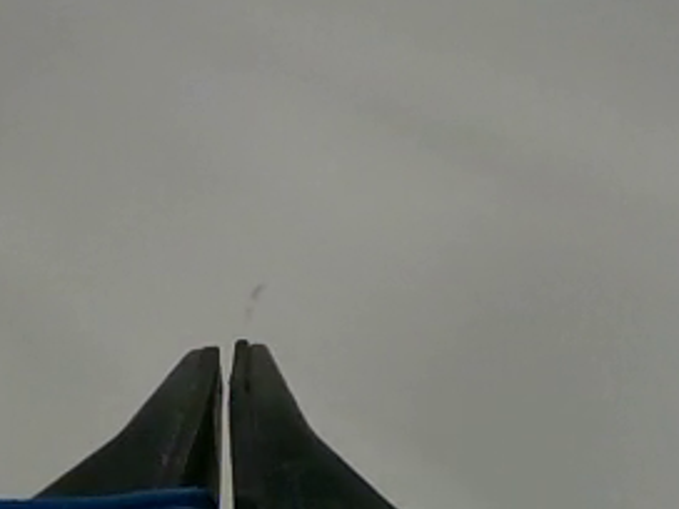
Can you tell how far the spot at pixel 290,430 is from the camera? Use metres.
0.108 m

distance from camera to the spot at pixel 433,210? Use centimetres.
33.6 cm

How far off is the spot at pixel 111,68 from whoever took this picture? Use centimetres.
41.8 cm

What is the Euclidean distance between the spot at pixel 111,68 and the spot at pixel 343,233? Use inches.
5.6 in

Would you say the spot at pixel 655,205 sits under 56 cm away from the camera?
yes

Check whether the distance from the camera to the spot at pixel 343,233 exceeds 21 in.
no

